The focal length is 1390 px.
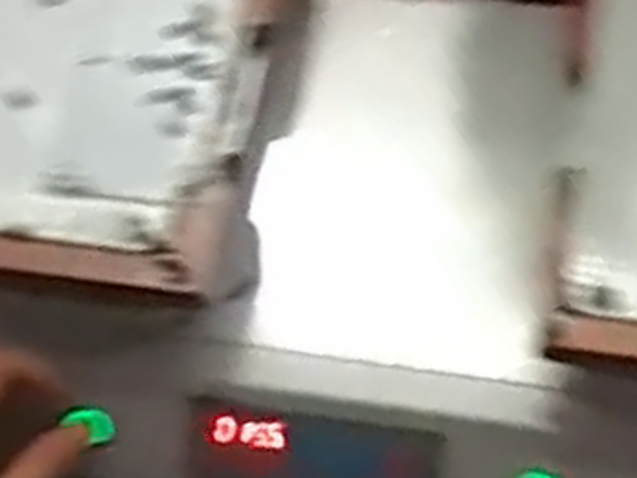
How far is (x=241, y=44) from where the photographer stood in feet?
2.122

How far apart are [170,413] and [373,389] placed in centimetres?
9.6

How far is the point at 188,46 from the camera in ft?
2.109

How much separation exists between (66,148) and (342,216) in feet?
0.472

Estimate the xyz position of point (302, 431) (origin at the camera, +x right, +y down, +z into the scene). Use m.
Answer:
(-0.007, 0.087, 0.638)

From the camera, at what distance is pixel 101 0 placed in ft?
2.142

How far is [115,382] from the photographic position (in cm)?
64.7

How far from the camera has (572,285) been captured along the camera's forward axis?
1.901ft

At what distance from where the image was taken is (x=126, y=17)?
2.101 feet

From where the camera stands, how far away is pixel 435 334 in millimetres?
686

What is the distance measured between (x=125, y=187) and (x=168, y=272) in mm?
52

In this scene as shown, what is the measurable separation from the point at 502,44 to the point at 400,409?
19.9cm

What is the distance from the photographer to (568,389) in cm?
61.6

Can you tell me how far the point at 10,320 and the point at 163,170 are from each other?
9.9 centimetres

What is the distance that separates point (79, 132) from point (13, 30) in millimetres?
59

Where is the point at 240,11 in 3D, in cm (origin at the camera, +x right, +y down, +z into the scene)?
(-3.7, -10.7, 65.0)

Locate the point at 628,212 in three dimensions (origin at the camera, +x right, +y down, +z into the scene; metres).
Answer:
(0.134, -0.011, 0.593)

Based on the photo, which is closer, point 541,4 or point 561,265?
point 561,265

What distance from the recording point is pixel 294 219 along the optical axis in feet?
2.272
